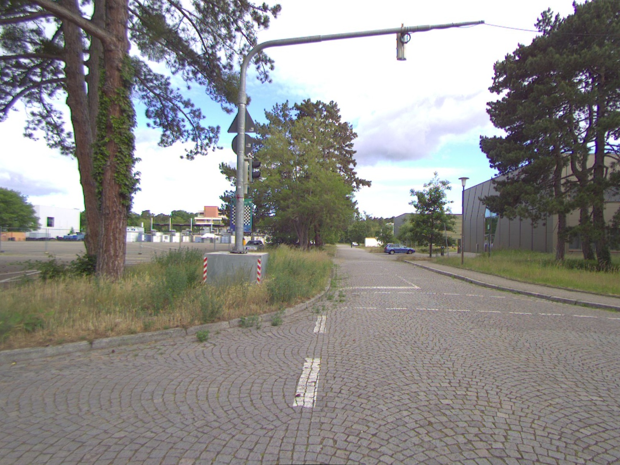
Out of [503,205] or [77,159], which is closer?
[77,159]

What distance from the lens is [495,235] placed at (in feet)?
162

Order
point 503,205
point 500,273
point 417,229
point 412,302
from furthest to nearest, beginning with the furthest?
point 417,229, point 503,205, point 500,273, point 412,302

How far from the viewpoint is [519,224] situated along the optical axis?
141 ft

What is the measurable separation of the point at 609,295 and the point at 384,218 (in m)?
55.9

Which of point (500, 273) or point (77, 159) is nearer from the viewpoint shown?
point (77, 159)

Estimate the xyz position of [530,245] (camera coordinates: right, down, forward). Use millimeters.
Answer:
(21889, 1273, 37513)

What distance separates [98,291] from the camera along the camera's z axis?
7365 millimetres

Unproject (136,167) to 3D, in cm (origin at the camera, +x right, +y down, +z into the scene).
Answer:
(-454, -164, 1010)

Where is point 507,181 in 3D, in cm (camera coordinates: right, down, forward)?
(1363, -338, 2611)

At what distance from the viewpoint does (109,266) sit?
9.65 meters

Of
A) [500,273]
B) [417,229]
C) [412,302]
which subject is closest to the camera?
[412,302]

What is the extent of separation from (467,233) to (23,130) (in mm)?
57991

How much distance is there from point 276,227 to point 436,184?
18.7m

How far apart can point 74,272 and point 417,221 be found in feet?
96.7

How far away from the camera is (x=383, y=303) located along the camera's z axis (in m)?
8.99

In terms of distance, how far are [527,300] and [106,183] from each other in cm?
1131

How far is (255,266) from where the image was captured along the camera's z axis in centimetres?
935

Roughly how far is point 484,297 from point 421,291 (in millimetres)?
1660

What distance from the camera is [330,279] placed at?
1383cm

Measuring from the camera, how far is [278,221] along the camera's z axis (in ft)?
145

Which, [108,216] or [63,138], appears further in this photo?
[63,138]

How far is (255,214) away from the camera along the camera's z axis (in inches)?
1809
